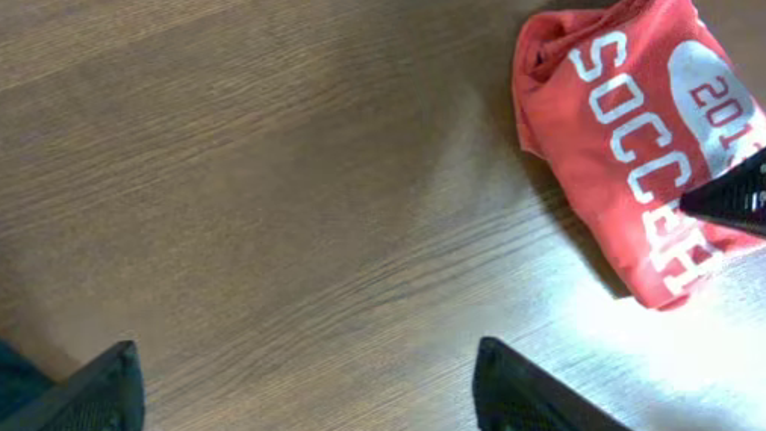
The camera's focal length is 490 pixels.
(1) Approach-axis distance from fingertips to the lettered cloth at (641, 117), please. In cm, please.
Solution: Approximately 29.6 cm.
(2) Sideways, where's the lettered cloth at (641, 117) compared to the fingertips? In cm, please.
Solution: 25.6 cm right or so.
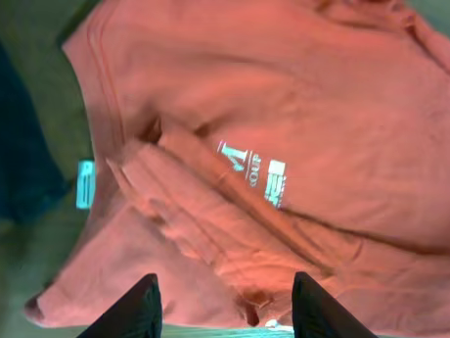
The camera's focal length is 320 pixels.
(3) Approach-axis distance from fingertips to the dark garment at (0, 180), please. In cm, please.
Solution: Approximately 9.5 cm.
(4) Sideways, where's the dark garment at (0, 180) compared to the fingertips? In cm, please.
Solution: 13.5 cm left or so.
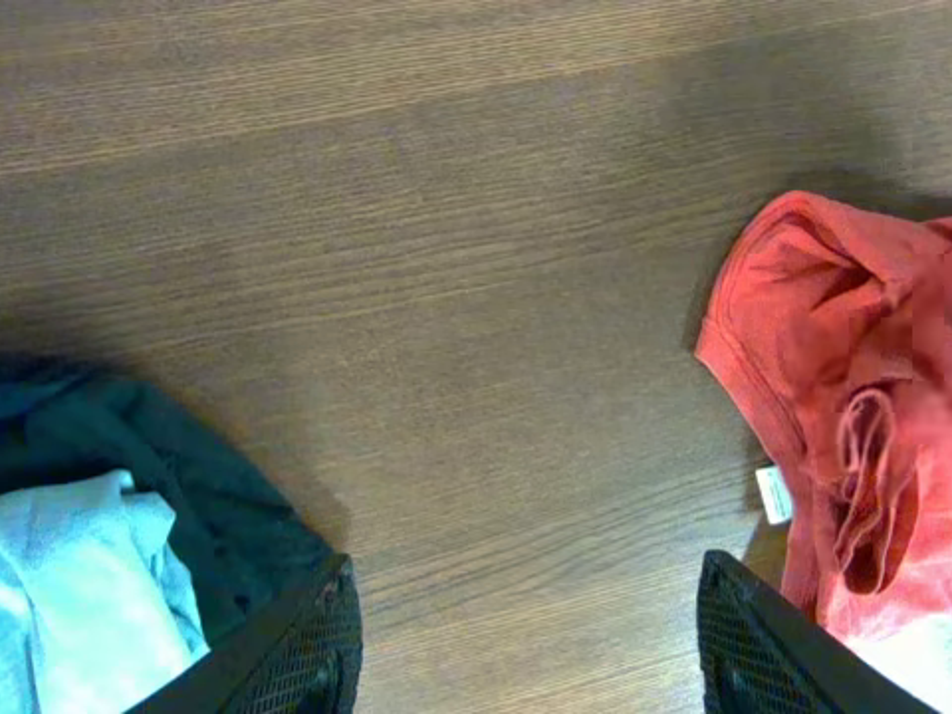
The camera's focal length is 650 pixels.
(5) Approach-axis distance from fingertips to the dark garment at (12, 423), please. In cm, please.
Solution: Approximately 16.1 cm.
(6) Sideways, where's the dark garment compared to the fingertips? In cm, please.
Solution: 22.3 cm left or so.
